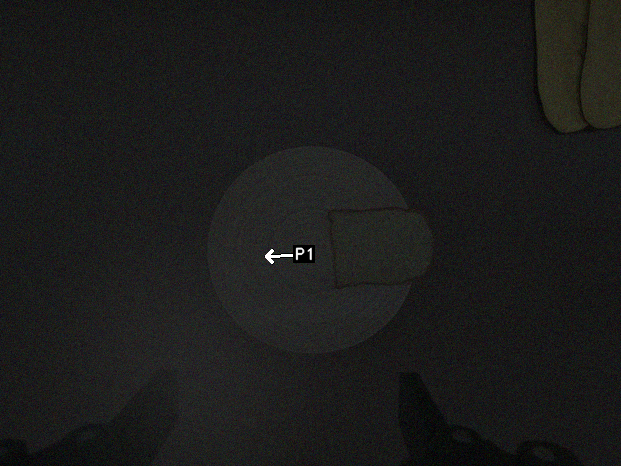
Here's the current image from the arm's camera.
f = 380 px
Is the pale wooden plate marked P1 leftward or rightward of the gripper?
Left
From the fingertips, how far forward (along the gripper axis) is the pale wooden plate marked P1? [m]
Roughly 0.397 m
